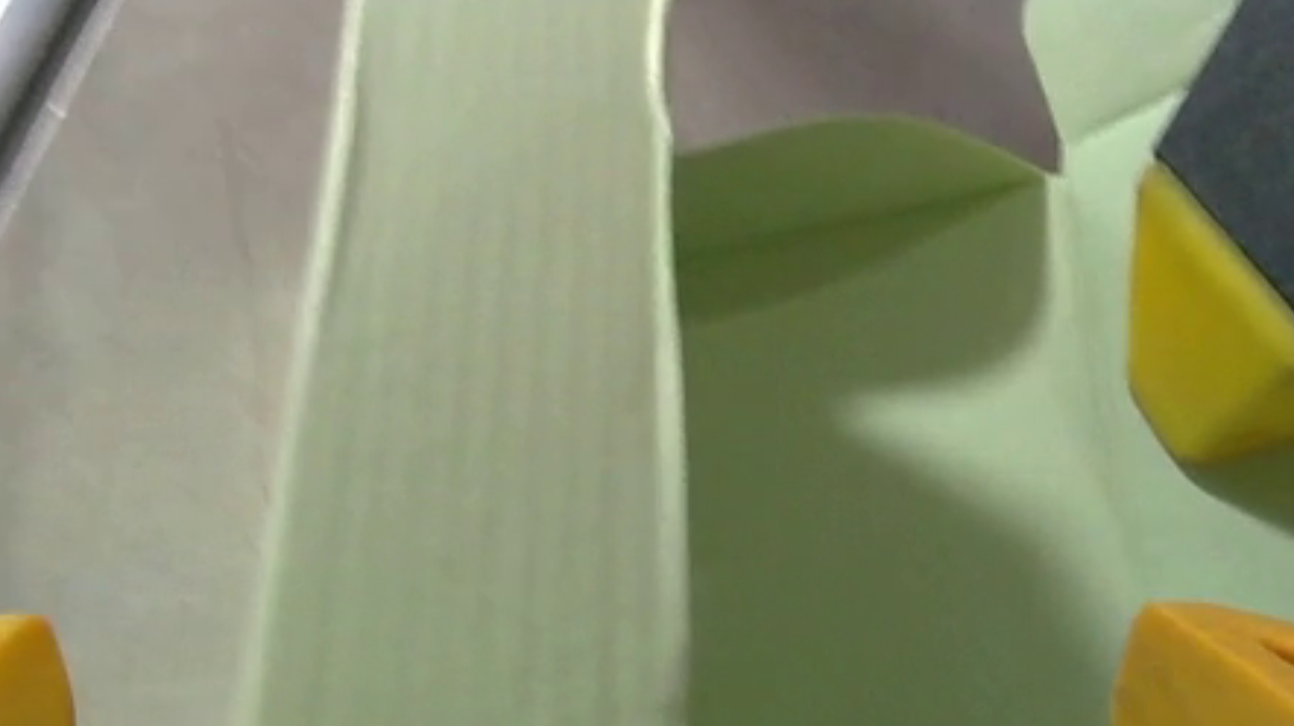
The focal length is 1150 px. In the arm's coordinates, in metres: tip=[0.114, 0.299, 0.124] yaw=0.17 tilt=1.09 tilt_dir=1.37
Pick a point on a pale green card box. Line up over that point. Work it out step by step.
Pale green card box: pixel (519, 692)
Spot straight below the gripper: (545, 689)
Offset right in the picture ~ -0.002 m
Offset up in the picture ~ -0.001 m
Picture right, in the arm's axes = (cos(yaw), sin(yaw)) = (cos(0.17), sin(0.17)) = (0.986, 0.169)
Picture up, in the arm's axes = (-sin(yaw), cos(yaw)) = (-0.169, 0.986)
Move = offset right * picture right + offset up * picture up = -0.002 * (0.986, 0.169) + (-0.001) * (-0.169, 0.986) = (-0.002, -0.001) m
Goal = tip + move = (0.114, 0.299) + (-0.002, -0.001) = (0.112, 0.298) m
Distance to move = sqrt((-0.002)**2 + (-0.001)**2) = 0.002 m
Lined up before the move (within 0.02 m)? 0.002 < 0.02, so yes
